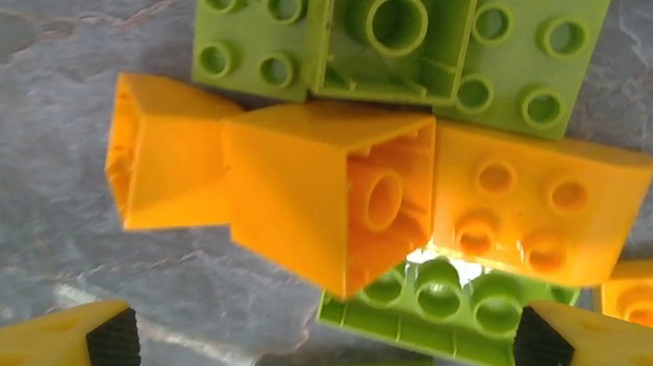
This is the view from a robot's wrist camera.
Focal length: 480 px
After mirroring the image left-to-right, would the orange brick located at x=528, y=207 sit to the right or left of the green brick located at x=418, y=308? Left.
If a caption for this image read 'the orange brick located at x=528, y=207 is on the right, the green brick located at x=418, y=308 is on the left', would the caption contain an error? No.
